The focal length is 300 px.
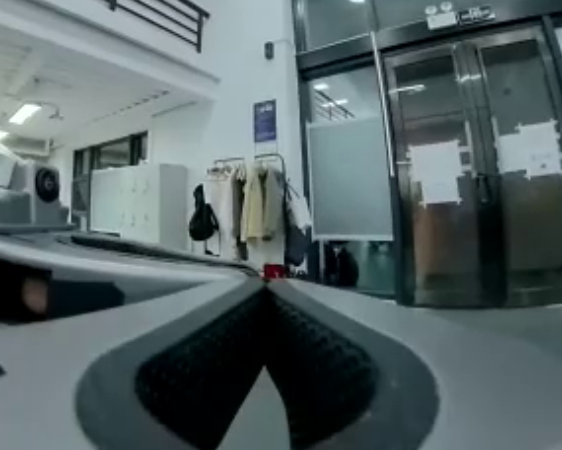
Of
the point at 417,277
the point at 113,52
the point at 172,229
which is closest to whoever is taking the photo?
the point at 113,52

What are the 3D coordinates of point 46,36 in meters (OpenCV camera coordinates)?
(-1.938, -1.402, 1.697)

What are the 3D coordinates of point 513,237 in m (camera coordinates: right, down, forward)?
(2.033, 0.220, 2.344)

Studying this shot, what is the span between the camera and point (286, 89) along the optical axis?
2950 millimetres

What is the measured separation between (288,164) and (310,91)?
955 mm

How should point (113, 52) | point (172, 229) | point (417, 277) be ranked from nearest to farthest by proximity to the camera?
point (113, 52) < point (417, 277) < point (172, 229)

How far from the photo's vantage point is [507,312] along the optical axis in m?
2.36

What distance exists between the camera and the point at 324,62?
114.51 inches

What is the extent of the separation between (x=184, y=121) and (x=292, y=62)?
170.4 centimetres

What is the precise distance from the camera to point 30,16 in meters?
1.54

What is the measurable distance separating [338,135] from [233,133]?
3.978 feet

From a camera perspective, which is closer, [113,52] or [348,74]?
[113,52]

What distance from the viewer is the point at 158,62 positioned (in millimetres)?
2686

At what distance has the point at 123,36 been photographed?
2.24m

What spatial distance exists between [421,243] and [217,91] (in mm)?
2878

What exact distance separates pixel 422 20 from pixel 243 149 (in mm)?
2365

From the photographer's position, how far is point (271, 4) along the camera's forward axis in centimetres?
288.6

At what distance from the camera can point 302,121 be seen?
3.21 metres

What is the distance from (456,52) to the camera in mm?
2292

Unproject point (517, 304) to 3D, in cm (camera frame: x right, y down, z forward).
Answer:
(209.0, 82.8, 239.1)

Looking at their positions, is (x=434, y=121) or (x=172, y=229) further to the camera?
(x=172, y=229)

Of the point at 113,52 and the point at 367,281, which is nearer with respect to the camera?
the point at 113,52

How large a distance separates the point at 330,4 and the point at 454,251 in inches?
119.50
